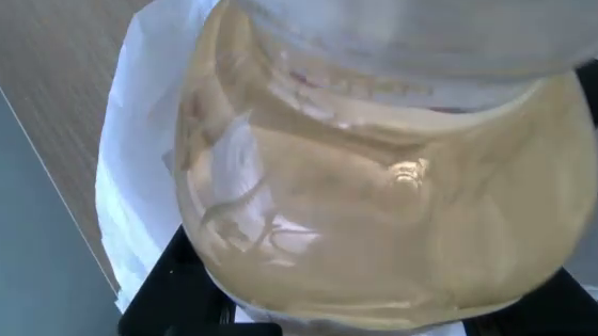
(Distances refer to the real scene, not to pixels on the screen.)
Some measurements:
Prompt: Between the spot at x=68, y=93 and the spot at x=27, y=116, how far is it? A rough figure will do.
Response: 34 millimetres.

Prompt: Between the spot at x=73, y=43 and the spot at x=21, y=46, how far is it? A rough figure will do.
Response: 41 millimetres.

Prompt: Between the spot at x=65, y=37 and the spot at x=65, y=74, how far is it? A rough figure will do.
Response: 39 millimetres.

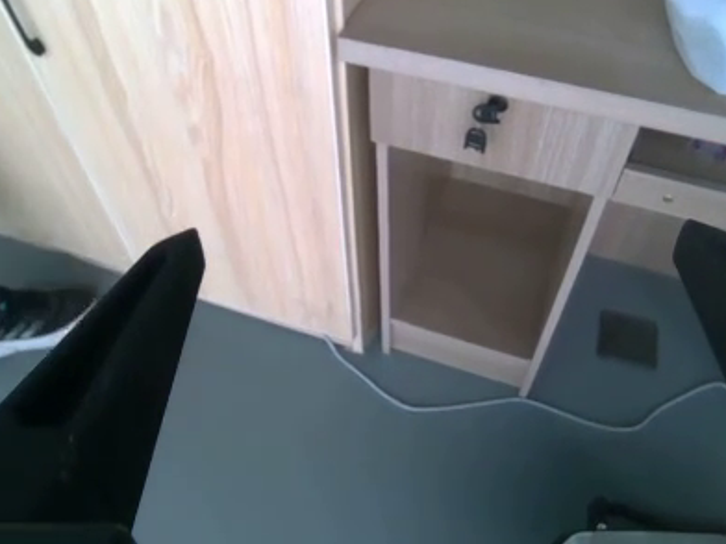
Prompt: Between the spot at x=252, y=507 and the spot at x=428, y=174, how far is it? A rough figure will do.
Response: 619 millimetres.

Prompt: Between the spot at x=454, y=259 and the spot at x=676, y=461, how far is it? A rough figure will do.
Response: 520 millimetres.

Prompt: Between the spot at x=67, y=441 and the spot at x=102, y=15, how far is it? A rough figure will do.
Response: 760 millimetres.

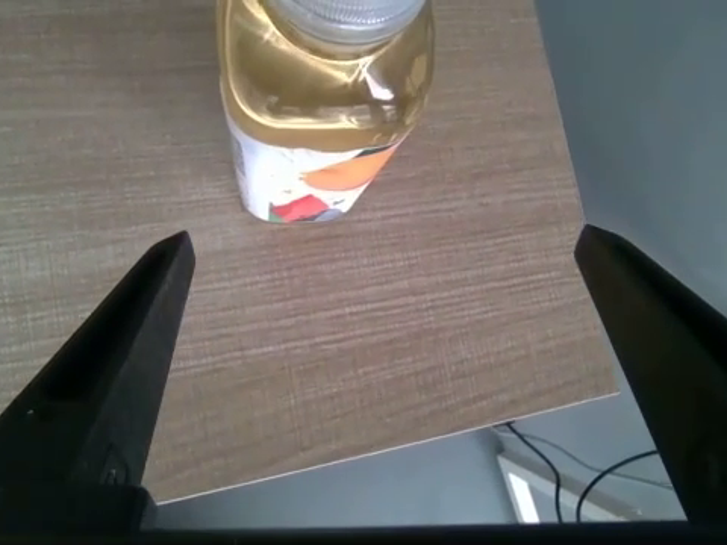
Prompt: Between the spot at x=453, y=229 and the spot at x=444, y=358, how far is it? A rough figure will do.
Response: 72 millimetres.

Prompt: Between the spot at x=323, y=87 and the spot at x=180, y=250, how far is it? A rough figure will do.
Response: 53 millimetres.

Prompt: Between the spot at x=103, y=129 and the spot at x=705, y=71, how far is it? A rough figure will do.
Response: 1590 millimetres.

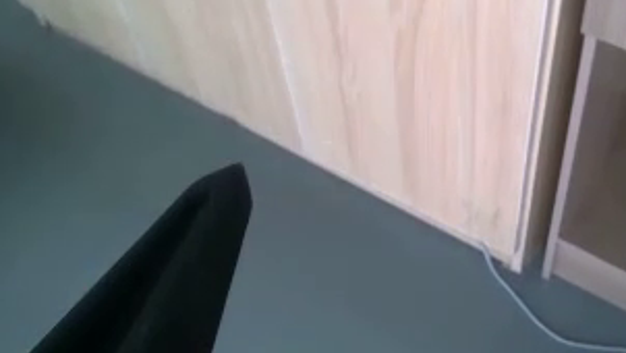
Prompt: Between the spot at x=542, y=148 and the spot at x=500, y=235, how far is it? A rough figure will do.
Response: 218 millimetres.

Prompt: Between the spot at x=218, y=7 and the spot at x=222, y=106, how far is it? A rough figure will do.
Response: 261 millimetres.

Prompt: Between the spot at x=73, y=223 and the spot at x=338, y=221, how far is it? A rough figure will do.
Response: 476 millimetres.

